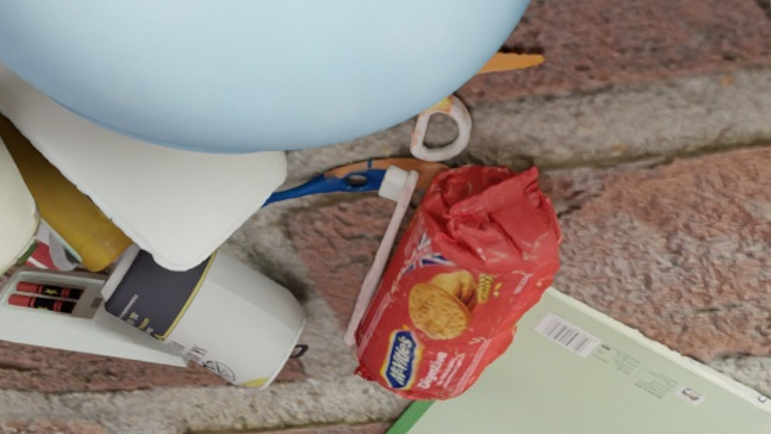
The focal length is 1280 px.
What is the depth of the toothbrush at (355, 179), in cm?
72.0
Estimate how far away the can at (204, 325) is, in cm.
78.0
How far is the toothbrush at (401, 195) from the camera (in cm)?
74.4
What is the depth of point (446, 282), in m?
0.665
